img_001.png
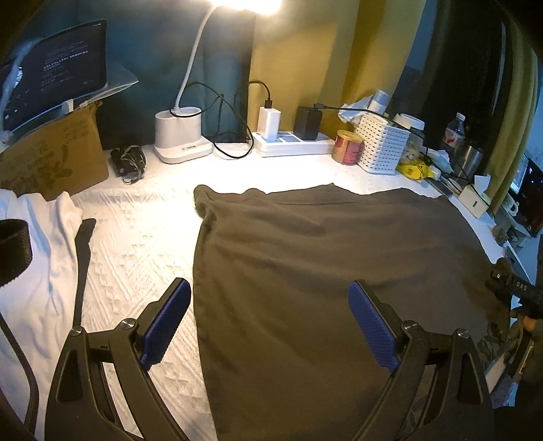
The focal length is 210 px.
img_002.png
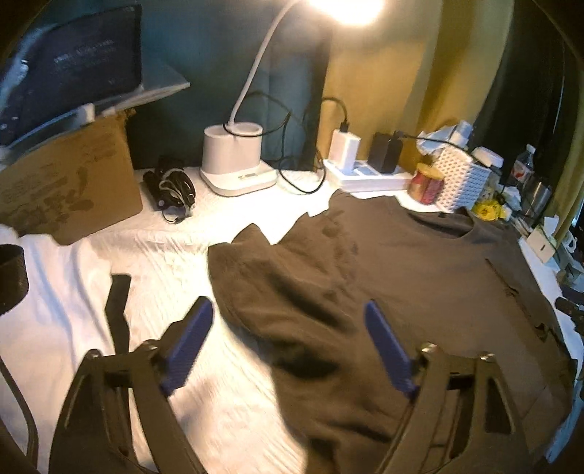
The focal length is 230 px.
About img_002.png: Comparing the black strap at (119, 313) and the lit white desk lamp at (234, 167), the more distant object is the lit white desk lamp.
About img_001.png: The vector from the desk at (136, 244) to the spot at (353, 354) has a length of 23.7 cm.
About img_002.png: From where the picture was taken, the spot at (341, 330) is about 16.2 cm away.
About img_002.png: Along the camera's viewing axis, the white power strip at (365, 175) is 34.2 cm out.
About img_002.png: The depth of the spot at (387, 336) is 7.8 cm.
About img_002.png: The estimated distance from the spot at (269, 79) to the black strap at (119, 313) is 32.8 cm.
